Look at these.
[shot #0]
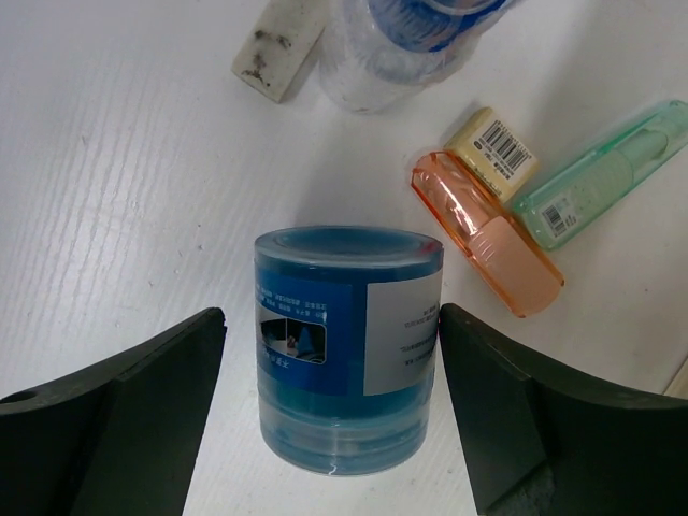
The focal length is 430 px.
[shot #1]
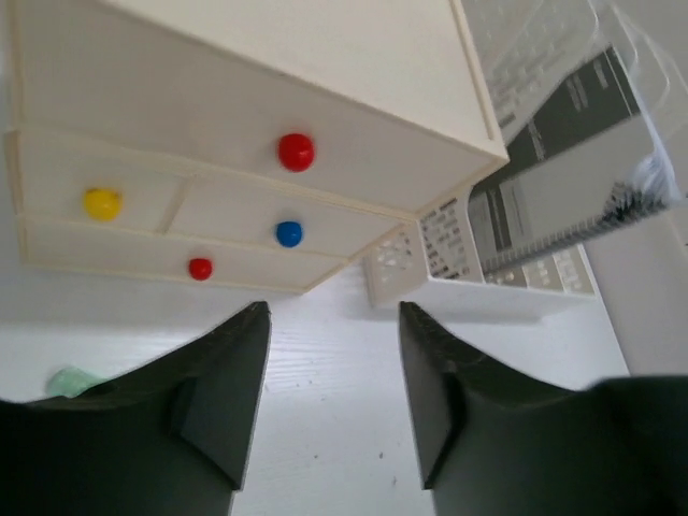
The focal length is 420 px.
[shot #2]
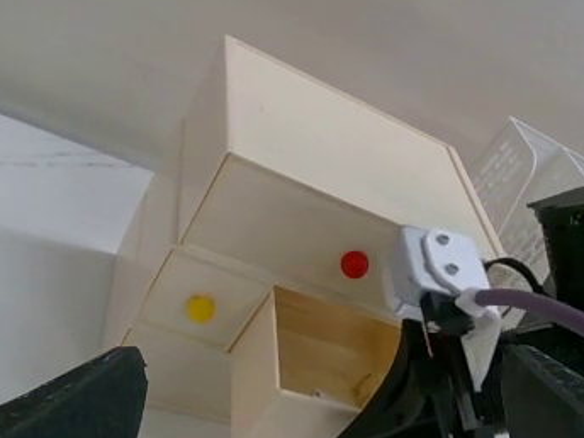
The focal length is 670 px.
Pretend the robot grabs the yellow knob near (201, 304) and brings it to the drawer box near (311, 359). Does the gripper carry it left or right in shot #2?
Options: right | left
right

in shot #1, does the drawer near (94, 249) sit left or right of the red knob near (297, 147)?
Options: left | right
left

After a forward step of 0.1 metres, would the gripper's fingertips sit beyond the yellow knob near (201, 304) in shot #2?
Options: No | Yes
No

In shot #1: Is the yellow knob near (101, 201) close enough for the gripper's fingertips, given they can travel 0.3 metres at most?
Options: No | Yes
Yes

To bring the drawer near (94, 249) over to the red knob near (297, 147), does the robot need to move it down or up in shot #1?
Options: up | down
up

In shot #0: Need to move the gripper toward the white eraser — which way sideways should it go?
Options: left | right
left

